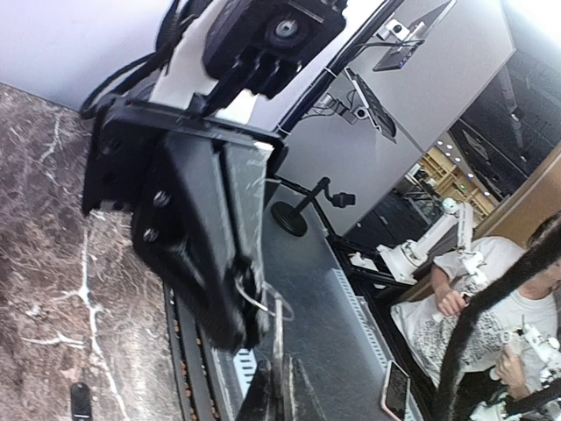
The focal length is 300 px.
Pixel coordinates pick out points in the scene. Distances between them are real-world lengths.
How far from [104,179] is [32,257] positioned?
27.8 centimetres

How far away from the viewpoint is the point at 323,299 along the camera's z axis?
2.051 feet

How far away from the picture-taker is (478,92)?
120.3cm

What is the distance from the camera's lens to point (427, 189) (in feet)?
19.38

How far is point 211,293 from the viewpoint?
94mm

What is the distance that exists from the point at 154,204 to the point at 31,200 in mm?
358

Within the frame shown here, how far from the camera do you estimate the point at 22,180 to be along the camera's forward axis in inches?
13.10

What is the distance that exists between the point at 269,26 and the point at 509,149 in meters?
5.62

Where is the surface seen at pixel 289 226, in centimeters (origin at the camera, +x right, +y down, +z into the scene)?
(4.0, 3.6, 74.5)

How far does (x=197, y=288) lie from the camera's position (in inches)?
4.13

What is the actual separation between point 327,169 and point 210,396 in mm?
1025

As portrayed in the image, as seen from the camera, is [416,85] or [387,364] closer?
[387,364]

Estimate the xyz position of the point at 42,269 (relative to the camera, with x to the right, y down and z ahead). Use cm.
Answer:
(-27.6, 6.9, 28.2)

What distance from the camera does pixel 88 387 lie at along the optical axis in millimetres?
230

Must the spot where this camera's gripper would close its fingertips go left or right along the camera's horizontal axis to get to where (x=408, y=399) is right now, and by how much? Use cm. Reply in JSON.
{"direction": "right", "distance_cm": 29.6}

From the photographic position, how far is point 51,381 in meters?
0.21

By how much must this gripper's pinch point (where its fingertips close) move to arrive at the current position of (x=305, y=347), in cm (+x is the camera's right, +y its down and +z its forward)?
(5.3, 17.9, 38.8)

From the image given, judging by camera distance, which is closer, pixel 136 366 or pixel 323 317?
pixel 136 366

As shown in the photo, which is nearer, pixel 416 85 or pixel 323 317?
pixel 323 317

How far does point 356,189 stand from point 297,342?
102.1 cm

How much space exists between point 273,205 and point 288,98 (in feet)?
0.94

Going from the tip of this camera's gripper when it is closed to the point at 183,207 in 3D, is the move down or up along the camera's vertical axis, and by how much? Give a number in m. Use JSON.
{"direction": "up", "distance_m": 0.056}

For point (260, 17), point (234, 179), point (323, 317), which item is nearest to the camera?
point (260, 17)

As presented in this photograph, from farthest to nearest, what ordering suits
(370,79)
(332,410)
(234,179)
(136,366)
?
(370,79)
(332,410)
(136,366)
(234,179)

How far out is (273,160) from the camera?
0.546 feet

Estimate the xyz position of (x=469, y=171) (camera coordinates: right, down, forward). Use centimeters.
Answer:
(421.3, -87.1, 549.5)

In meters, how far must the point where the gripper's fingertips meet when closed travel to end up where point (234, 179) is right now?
0.07
